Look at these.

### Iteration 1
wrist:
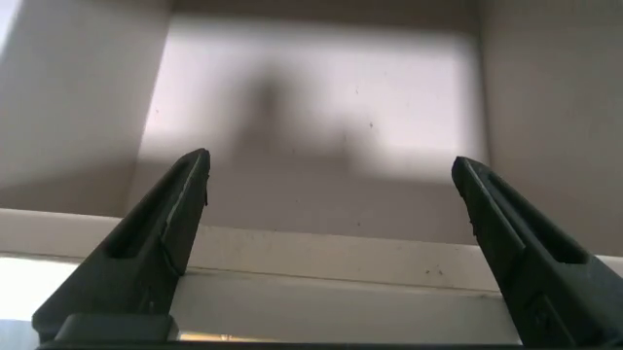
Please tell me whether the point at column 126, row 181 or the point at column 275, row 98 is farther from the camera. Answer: point at column 275, row 98
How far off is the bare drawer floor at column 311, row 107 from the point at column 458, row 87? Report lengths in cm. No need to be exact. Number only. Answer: 14

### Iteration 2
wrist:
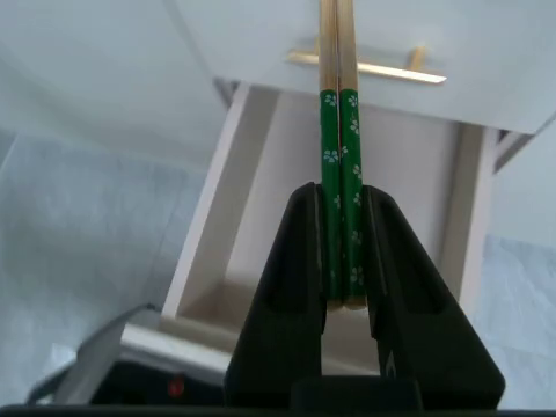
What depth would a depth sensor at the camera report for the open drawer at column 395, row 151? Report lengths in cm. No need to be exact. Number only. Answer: 62
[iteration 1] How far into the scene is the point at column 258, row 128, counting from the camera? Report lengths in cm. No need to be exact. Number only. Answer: 30
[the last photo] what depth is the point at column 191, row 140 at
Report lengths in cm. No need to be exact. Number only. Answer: 76
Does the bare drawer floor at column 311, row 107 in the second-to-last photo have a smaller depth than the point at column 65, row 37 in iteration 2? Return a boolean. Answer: True
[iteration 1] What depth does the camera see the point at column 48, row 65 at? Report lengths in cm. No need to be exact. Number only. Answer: 19
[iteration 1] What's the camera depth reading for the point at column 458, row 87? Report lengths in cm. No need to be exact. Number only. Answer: 30
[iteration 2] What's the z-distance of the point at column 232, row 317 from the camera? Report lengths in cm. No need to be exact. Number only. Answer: 59
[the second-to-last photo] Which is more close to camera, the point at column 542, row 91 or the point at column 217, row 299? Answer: point at column 217, row 299
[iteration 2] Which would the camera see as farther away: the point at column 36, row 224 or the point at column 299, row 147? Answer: point at column 36, row 224
